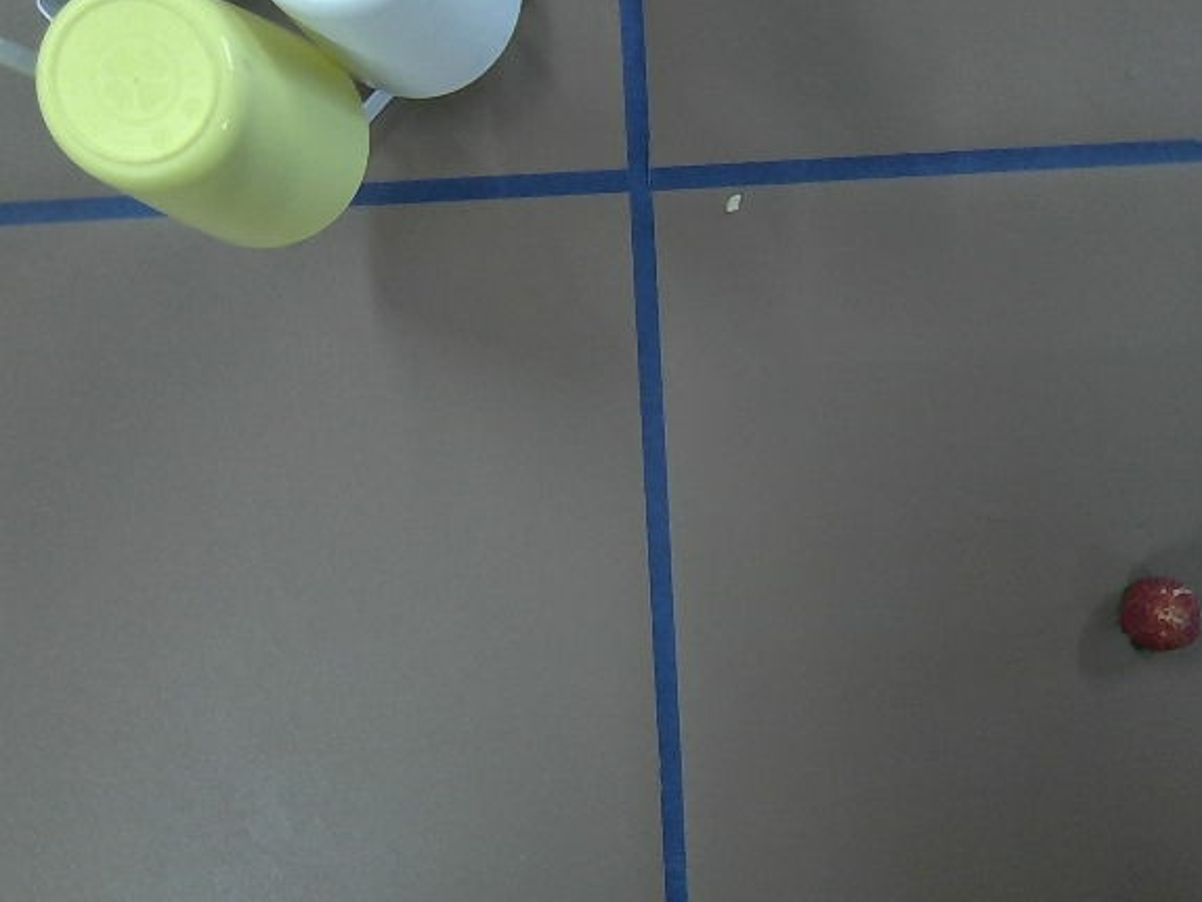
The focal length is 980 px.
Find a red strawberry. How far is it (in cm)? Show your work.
Pixel: (1163, 617)
Endpoints: (1160, 577), (1160, 649)
Size in pixels = 649 − 577 = 72 px
Real size ≈ 2.8 cm
Depth = focal length × real size ÷ size in pixels = 980 × 2.8 ÷ 72 = 38.1 cm
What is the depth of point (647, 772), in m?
0.43
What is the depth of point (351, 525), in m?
0.42
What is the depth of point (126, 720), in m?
0.43
